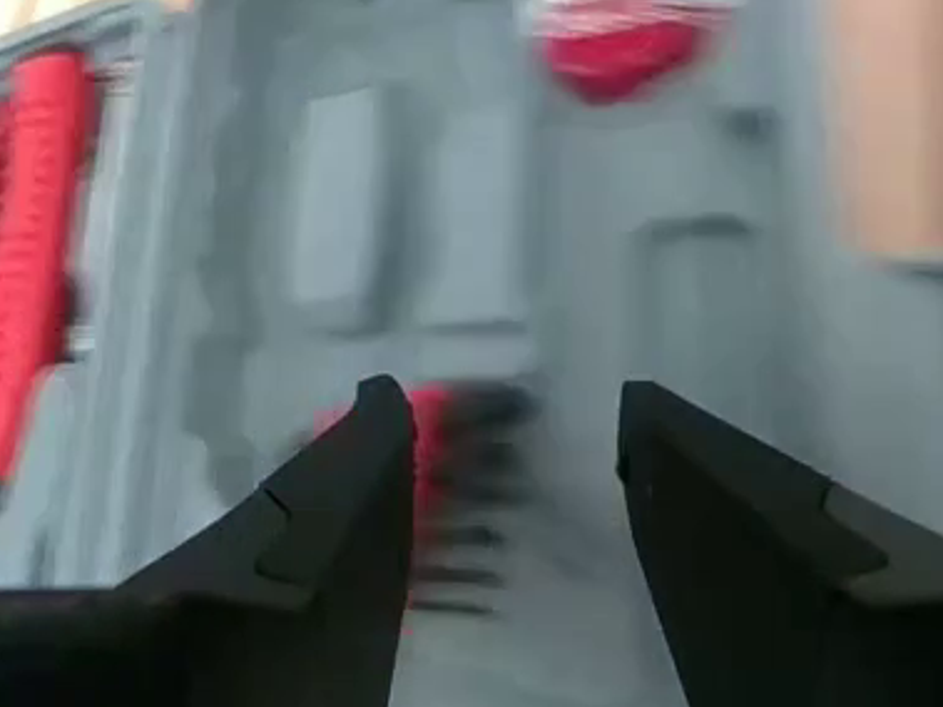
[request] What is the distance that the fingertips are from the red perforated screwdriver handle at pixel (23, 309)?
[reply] About 12.6 cm.
